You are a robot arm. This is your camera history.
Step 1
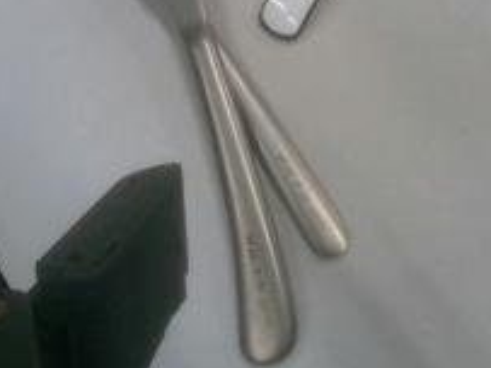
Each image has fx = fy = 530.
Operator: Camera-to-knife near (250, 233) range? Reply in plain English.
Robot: 168 mm or so.
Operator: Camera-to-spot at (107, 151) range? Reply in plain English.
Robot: Approximately 186 mm.
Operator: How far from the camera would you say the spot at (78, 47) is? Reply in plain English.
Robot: 197 mm or so.
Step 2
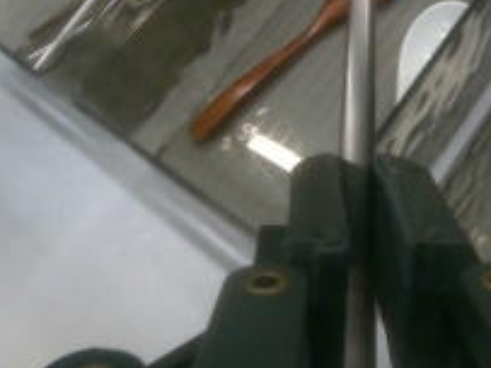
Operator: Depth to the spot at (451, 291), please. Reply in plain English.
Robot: Estimated at 68 mm.
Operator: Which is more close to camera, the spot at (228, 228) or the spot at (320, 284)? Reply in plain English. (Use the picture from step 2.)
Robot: It looks like the spot at (320, 284) is nearer.
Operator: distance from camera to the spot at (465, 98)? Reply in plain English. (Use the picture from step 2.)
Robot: I'd say 251 mm.
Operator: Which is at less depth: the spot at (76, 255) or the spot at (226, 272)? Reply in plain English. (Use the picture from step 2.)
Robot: The spot at (226, 272) is nearer the lens.
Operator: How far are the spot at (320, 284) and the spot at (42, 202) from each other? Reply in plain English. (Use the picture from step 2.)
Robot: The distance is about 321 mm.
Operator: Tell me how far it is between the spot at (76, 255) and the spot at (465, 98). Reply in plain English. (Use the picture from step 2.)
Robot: About 240 mm, straight-line.
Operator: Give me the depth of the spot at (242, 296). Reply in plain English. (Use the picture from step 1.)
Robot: Close to 167 mm.
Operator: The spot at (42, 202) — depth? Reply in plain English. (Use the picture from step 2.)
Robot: It's about 359 mm away.
